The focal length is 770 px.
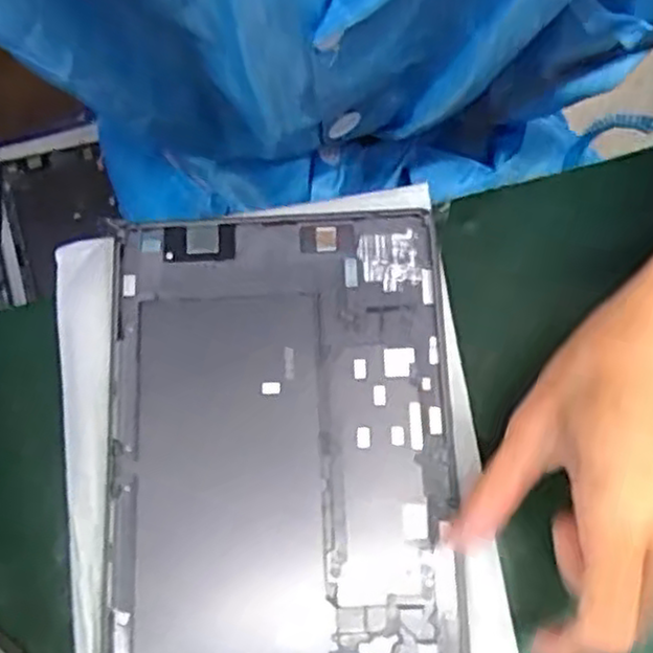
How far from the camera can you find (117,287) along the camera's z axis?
1.303 feet

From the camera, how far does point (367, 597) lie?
35.2cm

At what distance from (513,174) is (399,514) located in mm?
265

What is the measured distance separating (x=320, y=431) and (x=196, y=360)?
2.89 inches

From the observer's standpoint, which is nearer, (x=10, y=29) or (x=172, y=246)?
(x=10, y=29)

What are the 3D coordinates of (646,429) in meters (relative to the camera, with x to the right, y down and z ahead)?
(0.111, 0.036, 0.265)

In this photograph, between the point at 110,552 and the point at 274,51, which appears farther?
the point at 110,552

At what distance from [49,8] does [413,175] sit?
284 millimetres

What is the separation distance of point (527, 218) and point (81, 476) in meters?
0.266

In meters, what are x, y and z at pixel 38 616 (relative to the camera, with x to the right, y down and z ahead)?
(-0.138, 0.139, 0.362)

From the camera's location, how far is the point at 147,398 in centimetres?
38.2

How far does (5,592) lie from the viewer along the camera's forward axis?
0.368 meters

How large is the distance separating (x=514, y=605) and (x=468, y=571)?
0.025 m

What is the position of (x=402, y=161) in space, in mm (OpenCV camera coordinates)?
(51, -110, 519)

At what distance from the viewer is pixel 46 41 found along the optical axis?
297 mm

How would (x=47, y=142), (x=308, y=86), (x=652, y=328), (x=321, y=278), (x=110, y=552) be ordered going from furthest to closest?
1. (x=47, y=142)
2. (x=321, y=278)
3. (x=110, y=552)
4. (x=308, y=86)
5. (x=652, y=328)

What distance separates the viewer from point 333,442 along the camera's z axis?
1.227 ft

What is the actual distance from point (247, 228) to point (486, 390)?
15.4 cm

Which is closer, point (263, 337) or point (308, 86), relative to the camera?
point (308, 86)

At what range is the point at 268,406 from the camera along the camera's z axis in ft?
1.248

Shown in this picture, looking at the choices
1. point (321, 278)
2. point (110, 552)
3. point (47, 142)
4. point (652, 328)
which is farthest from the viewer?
point (47, 142)

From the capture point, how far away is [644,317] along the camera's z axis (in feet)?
0.936

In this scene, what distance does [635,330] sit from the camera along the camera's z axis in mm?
284
